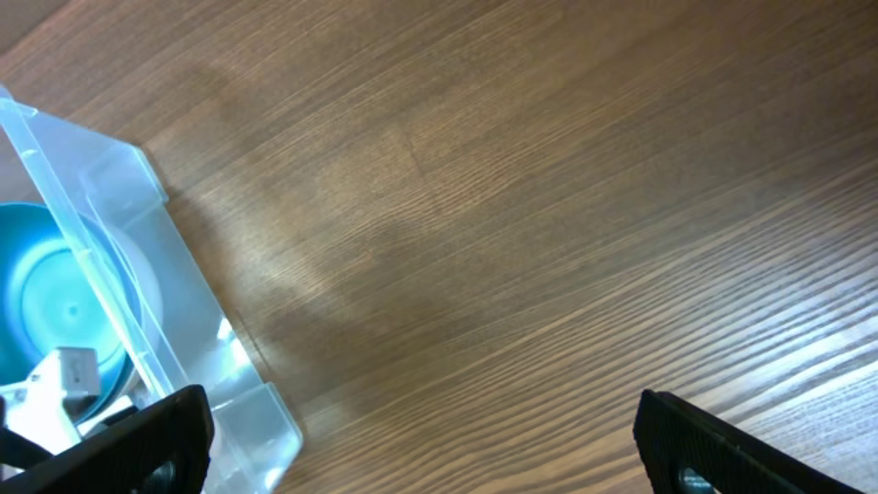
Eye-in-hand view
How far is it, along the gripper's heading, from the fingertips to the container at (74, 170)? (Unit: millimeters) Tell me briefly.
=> 249 millimetres forward.
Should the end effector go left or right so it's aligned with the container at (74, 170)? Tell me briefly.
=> From what I can see, left.
